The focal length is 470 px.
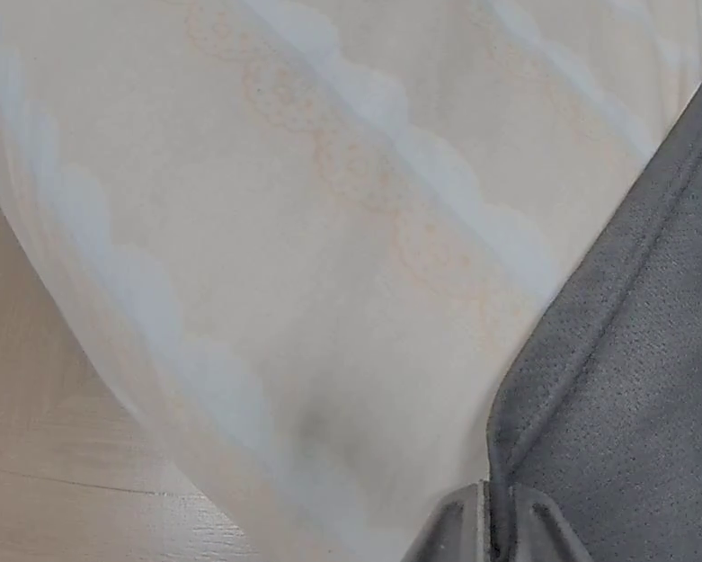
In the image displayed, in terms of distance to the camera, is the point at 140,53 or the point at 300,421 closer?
the point at 300,421

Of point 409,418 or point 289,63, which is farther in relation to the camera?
point 289,63

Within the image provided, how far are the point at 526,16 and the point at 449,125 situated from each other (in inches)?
2.83

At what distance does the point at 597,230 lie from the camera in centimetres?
12.0

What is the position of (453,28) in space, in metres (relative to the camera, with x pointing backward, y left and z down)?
(-0.140, -0.030, -0.083)

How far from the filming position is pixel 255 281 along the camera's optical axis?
105 millimetres

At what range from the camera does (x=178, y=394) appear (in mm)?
107

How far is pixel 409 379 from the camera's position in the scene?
0.332ft

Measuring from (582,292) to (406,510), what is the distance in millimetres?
69

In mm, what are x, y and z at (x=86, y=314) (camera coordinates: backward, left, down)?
(-121, 70, 9)

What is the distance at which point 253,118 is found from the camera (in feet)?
0.38

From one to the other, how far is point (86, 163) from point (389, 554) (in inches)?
4.50

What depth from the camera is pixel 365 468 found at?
0.316ft

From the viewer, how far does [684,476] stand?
0.09m

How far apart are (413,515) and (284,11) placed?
13.7 cm

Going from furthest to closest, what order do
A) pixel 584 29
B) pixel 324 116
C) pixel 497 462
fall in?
1. pixel 584 29
2. pixel 324 116
3. pixel 497 462

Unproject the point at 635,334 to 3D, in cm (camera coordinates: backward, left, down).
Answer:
(-10.9, -7.5, 1.5)

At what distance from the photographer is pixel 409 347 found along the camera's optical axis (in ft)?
0.34

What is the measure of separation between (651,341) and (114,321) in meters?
0.14

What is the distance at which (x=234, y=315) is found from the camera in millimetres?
104

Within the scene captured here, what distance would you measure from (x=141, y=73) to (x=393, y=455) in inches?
4.43

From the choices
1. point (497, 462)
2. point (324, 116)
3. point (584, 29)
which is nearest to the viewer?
point (497, 462)

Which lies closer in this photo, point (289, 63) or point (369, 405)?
point (369, 405)
